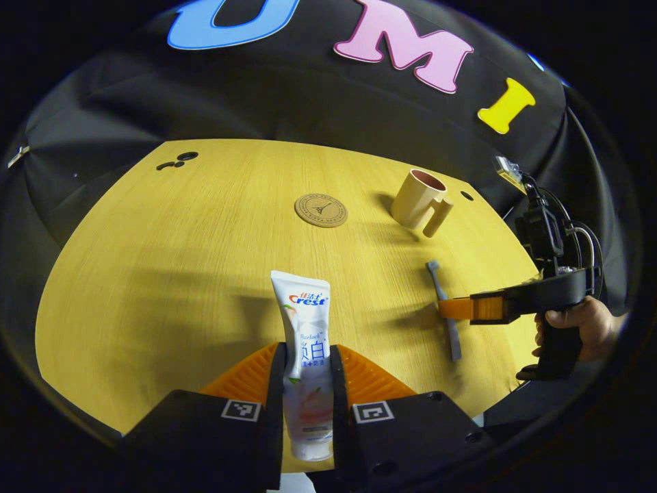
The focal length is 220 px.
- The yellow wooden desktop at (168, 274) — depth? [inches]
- Roughly 8.6 in.
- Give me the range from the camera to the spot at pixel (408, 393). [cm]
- Roughly 7.5 cm.
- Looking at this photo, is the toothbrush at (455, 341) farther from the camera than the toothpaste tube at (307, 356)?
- Yes.
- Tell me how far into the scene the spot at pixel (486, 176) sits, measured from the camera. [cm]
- Roughly 67.2 cm.
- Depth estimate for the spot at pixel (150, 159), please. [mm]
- Roughly 383 mm.
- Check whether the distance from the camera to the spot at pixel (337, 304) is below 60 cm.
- Yes.
